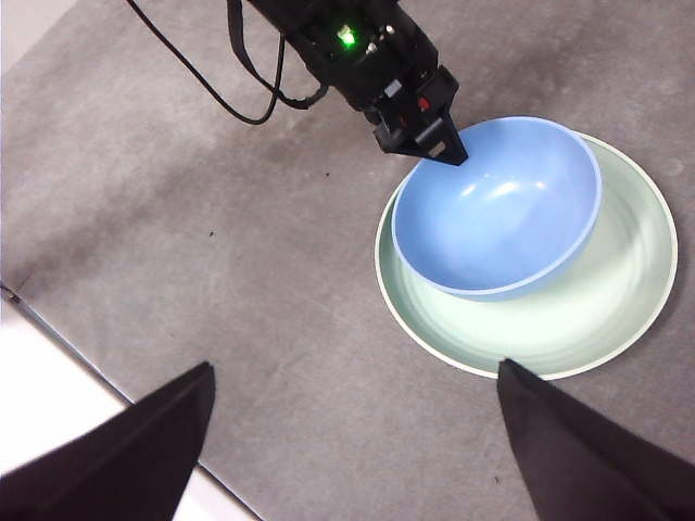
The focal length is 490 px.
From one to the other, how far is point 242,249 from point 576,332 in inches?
10.99

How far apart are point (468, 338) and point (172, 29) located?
546mm

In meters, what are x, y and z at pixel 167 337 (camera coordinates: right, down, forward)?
(-0.162, 0.067, 0.422)

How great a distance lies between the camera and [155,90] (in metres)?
0.580

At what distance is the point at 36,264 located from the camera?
0.506 metres

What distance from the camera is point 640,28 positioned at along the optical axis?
427 millimetres

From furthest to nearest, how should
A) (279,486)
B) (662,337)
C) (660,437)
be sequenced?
(279,486), (662,337), (660,437)

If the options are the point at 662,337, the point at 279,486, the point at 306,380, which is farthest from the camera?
the point at 306,380

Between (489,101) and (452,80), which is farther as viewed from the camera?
(489,101)

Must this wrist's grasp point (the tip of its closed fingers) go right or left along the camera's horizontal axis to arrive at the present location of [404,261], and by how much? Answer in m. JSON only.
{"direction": "right", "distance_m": 0.032}

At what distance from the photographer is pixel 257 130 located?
50.2cm

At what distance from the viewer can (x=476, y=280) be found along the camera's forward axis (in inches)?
13.72

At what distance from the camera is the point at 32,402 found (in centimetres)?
43.0

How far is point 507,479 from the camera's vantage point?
1.000 feet

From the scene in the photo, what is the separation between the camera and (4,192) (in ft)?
1.885

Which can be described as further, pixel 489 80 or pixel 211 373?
pixel 489 80

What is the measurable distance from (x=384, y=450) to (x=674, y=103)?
1.137 ft

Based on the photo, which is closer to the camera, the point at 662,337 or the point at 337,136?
the point at 662,337

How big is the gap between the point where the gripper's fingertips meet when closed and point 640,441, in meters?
0.062

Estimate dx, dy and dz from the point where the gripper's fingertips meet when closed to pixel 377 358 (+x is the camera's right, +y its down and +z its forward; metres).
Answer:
(0.015, 0.044, 0.239)

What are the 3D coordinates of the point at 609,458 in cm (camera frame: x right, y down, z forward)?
(4.0, 3.1, 7.7)

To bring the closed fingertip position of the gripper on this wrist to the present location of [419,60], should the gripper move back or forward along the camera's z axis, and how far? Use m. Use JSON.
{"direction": "forward", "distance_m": 0.168}

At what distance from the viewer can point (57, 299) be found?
477mm

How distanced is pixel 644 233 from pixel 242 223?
325mm

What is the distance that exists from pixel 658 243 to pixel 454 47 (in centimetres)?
27.0

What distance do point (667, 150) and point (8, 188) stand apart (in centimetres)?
67.5

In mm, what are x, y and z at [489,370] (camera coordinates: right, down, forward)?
(86, 73, 319)
